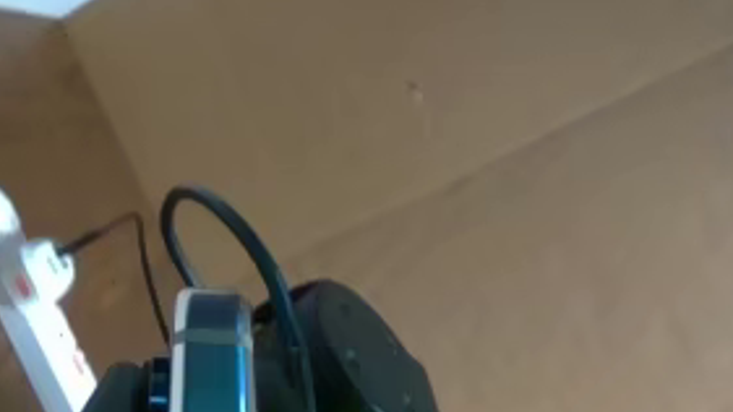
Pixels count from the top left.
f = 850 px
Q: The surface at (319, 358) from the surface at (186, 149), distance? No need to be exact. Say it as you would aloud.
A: Eight hundred thirty-one millimetres.
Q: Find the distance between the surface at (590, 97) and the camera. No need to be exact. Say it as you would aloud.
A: Nine hundred eighty-four millimetres.
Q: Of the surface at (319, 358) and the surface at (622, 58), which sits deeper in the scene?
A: The surface at (622, 58).
